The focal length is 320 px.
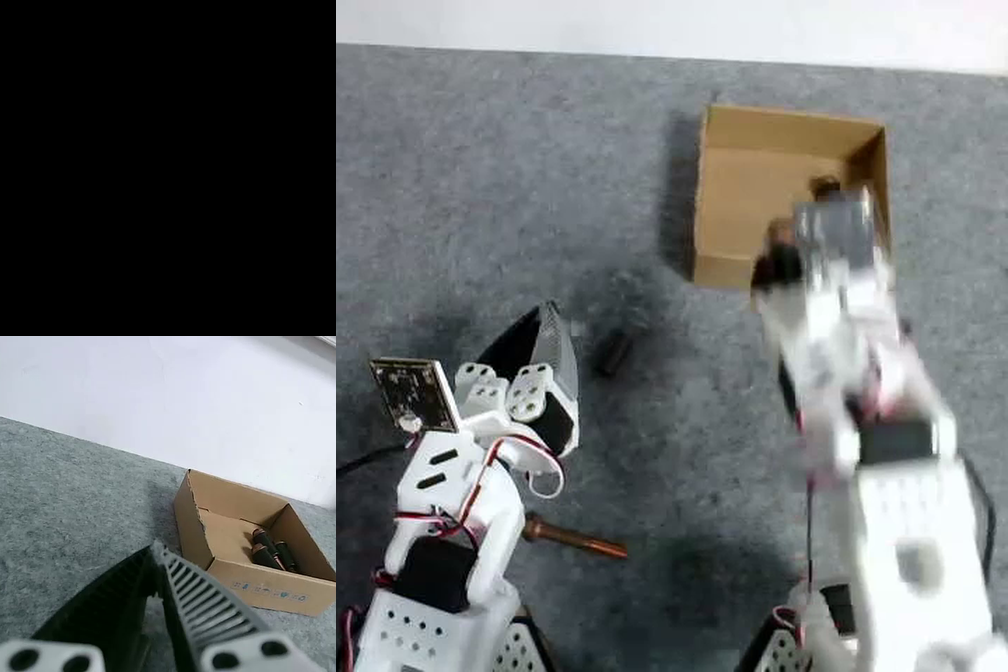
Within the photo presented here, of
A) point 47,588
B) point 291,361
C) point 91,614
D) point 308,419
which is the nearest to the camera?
point 91,614

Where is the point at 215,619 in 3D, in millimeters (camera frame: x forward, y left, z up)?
(91, -14, -33)

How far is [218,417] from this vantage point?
0.46 m

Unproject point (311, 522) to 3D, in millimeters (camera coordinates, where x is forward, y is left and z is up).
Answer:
(523, -240, -31)

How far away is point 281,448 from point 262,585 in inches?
11.59

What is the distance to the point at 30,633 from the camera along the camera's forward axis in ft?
0.69

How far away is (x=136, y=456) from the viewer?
1.539ft

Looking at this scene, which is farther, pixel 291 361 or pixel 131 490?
pixel 291 361

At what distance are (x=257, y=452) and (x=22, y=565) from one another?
389 mm

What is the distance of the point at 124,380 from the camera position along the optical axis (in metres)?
0.41

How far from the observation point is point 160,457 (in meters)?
0.49

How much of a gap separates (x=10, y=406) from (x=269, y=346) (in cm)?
34.4

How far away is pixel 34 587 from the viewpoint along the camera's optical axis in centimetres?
23.7

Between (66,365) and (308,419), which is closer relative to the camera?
(66,365)

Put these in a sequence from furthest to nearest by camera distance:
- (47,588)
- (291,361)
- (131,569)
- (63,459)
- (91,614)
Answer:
(291,361) > (63,459) > (47,588) > (131,569) > (91,614)

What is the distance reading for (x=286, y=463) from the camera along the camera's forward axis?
0.53 meters

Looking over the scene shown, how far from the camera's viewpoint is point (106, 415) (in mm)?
435

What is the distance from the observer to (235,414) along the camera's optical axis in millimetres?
464

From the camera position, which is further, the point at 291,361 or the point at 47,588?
the point at 291,361

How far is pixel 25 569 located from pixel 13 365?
0.27 m

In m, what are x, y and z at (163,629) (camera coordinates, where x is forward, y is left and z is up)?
(0.250, 0.004, -0.098)

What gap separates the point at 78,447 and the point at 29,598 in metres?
0.24

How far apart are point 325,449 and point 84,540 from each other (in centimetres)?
43.1
